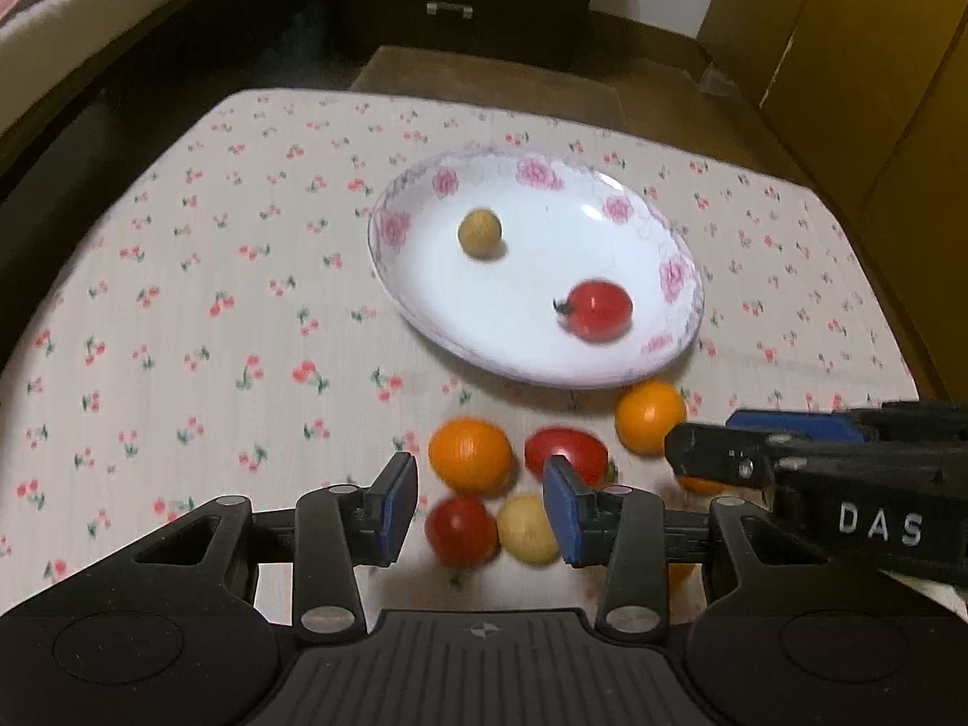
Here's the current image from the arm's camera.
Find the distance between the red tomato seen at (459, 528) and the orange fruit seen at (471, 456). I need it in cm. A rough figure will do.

roughly 3 cm

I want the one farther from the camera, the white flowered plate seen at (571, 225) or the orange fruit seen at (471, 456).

the white flowered plate

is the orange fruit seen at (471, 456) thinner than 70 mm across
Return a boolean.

true

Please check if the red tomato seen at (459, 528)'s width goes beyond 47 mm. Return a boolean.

false

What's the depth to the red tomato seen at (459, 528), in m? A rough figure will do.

roughly 0.18 m

